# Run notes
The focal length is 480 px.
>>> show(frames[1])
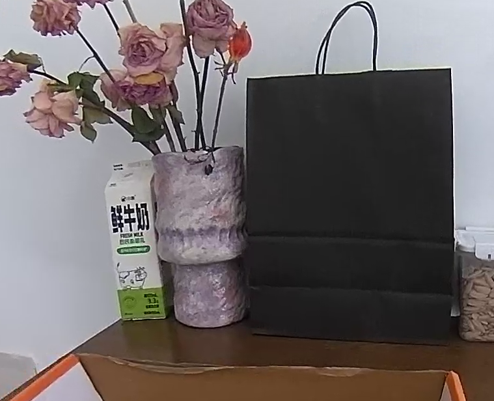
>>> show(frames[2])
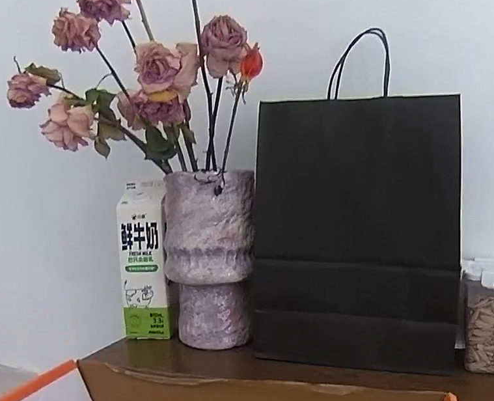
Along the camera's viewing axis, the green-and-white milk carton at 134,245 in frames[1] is 0.711 m out.
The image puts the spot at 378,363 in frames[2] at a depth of 0.554 m.
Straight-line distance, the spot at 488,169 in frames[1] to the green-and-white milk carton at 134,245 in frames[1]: 0.520 m.
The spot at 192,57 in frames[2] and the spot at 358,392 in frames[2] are 0.421 m apart.
